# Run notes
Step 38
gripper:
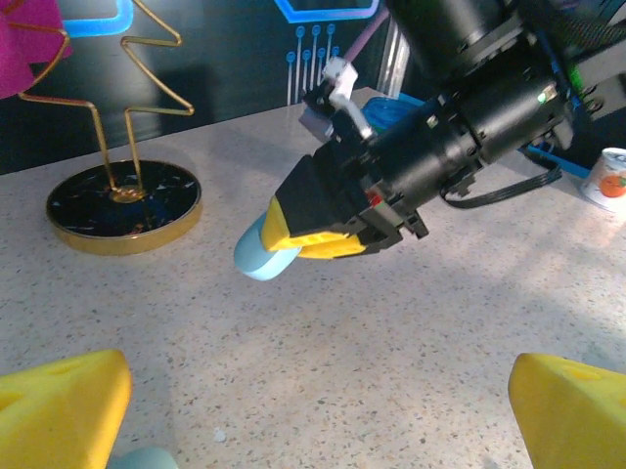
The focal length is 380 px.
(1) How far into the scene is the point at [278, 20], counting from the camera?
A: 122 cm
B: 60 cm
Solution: B
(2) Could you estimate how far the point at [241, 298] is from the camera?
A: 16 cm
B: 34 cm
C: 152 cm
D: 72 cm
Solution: B
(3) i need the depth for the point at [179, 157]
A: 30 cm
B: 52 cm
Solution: B
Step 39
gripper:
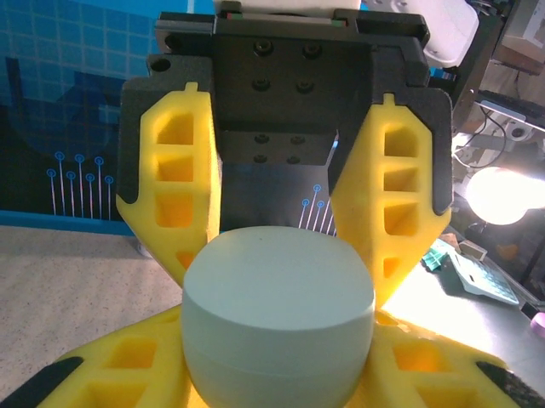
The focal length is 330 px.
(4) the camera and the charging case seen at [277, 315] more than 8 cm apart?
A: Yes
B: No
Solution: B
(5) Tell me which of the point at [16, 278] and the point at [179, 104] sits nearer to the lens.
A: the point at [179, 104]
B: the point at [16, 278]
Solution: A
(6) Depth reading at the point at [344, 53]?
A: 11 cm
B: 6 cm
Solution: A
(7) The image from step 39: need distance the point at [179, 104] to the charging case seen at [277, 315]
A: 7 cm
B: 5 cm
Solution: A
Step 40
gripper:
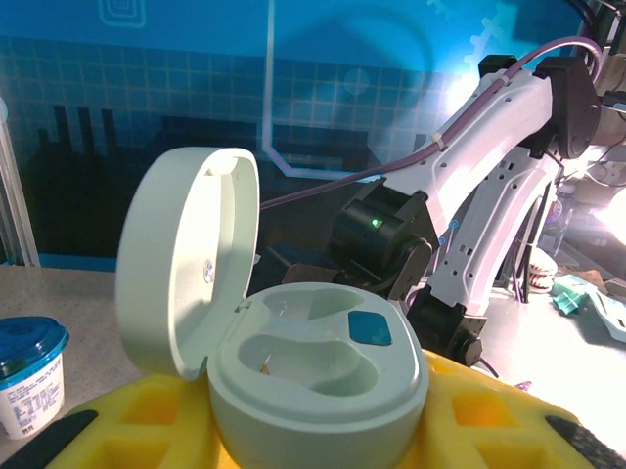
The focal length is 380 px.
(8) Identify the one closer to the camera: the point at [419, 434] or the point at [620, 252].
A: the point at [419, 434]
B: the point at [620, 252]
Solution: A
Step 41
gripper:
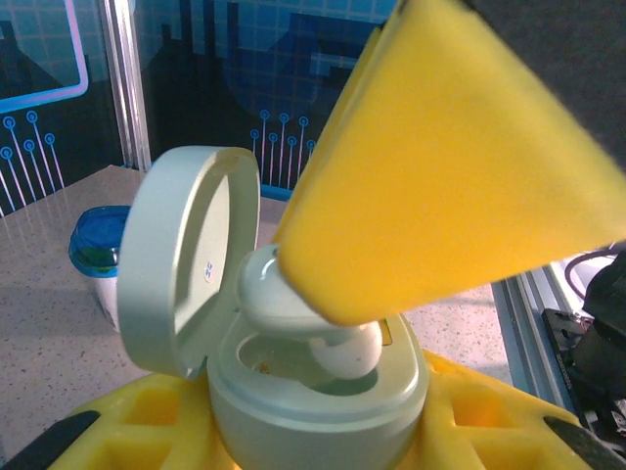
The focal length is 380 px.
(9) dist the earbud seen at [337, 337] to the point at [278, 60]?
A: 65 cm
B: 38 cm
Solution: A
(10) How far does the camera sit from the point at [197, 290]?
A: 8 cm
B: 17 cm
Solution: A
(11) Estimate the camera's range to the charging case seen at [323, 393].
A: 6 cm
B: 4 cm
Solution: A
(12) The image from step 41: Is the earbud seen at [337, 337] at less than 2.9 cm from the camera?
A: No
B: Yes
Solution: A
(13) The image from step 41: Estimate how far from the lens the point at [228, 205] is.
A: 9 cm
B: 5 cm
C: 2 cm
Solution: A
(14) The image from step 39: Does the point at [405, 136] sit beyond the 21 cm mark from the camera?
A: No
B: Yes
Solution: A
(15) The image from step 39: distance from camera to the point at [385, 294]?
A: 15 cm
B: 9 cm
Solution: B
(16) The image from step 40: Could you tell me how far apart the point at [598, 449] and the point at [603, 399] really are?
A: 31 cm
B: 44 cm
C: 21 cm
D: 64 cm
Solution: D
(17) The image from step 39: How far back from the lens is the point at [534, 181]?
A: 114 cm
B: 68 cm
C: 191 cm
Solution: B
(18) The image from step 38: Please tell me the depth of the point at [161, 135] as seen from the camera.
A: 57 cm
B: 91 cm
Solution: A
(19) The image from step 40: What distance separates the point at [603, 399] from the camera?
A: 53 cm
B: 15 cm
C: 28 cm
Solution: A
